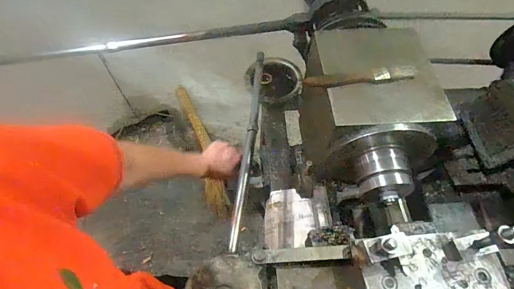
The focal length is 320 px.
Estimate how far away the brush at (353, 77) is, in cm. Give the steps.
Edge pixels: (303, 83), (417, 71)
True span across the view ≈ 15.5 cm
Span in pixels = √((417 − 303)² + (83 − 71)²) = 115 px
Depth = focal length × true span ÷ span in pixels = 320 × 15.5 ÷ 115 = 43.1 cm
